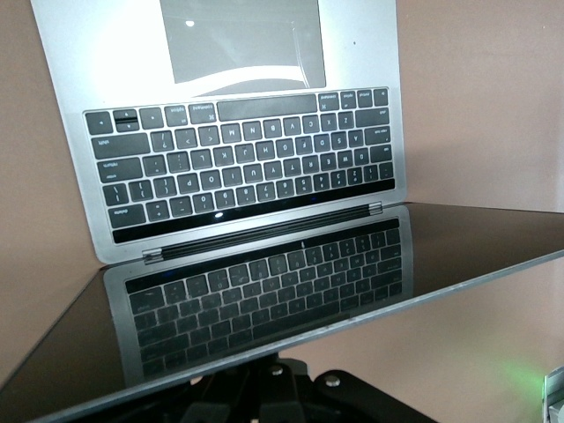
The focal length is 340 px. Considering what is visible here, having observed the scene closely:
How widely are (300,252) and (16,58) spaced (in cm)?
24.1

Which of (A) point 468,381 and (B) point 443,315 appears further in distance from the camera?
(A) point 468,381

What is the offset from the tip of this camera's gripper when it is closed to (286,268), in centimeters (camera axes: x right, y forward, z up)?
(1.2, 4.6, 3.0)

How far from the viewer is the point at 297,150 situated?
32.2 cm

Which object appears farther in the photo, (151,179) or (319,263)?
(151,179)

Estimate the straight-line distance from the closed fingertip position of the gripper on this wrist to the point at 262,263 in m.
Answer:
0.072

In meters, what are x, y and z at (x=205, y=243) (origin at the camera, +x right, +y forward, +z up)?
(-0.070, 0.302, -0.025)

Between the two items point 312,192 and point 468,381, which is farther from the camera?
point 468,381

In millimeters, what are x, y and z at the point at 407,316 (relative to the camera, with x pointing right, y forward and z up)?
(148, 409, -122)

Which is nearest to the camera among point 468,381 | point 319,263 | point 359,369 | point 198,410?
point 198,410

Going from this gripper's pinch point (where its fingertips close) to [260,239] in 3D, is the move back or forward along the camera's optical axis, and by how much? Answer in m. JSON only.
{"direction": "forward", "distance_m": 0.134}

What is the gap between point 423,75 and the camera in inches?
14.27

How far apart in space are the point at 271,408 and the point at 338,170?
0.274m

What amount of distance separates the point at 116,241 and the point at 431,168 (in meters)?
0.331

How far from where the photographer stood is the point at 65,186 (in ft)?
0.853

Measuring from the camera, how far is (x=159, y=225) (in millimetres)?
287

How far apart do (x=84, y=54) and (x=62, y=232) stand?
135 mm

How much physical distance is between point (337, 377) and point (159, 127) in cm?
23.8

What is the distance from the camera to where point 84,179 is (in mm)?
262

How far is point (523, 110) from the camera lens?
424 millimetres

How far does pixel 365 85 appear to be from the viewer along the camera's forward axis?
13.29 inches

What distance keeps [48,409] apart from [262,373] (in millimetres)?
64

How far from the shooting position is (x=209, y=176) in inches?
11.64

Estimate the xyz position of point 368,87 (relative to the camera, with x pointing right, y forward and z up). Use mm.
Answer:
(84, 340, 127)

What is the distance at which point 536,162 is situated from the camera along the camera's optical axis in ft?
1.472

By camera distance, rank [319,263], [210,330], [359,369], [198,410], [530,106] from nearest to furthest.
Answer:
[198,410] → [210,330] → [319,263] → [359,369] → [530,106]

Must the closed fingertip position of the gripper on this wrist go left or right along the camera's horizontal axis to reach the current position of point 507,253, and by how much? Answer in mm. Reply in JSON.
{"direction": "right", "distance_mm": 121}
